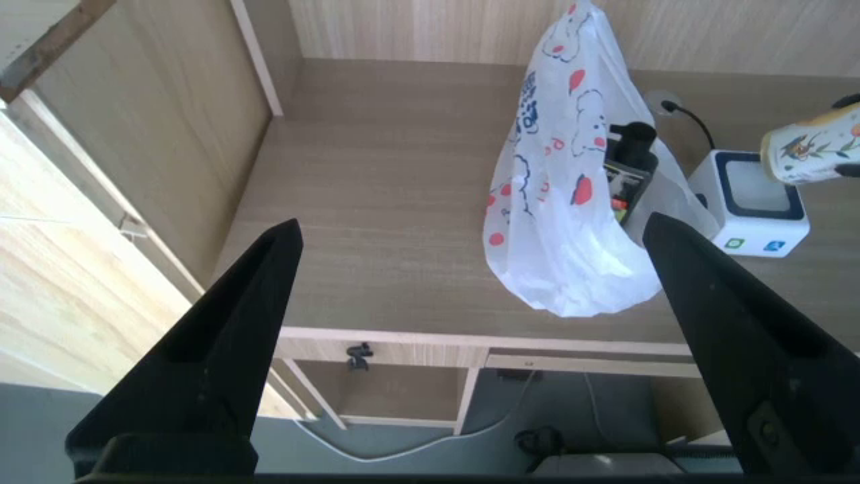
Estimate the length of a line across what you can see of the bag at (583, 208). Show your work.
Physical size ~ 27.1 cm
Edges: (521, 92), (635, 303)
Apparent size = sqrt((635 - 521)**2 + (303 - 92)**2) = 240 px
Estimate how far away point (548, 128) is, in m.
0.471
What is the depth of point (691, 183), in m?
0.558
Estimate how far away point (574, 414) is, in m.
1.098
